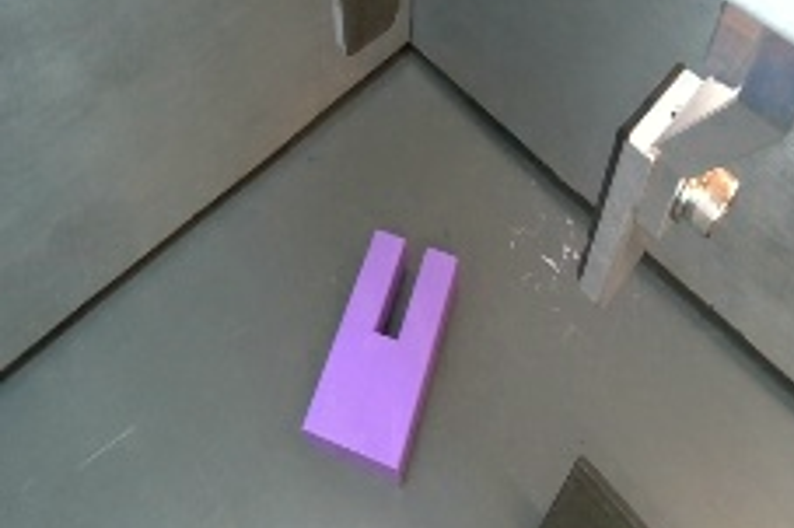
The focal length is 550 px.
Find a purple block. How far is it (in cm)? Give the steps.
Pixel: (372, 393)
Endpoints: (336, 337), (432, 369)
Apparent size = sqrt((432 - 336)^2 + (369 - 337)^2) = 101 px
Physical size ≈ 5.3 cm
Depth = focal length * physical size / apparent size = 550 * 5.3 / 101 = 28.9 cm
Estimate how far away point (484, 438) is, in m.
0.291
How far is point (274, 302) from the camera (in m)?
0.329
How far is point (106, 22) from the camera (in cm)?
31.8
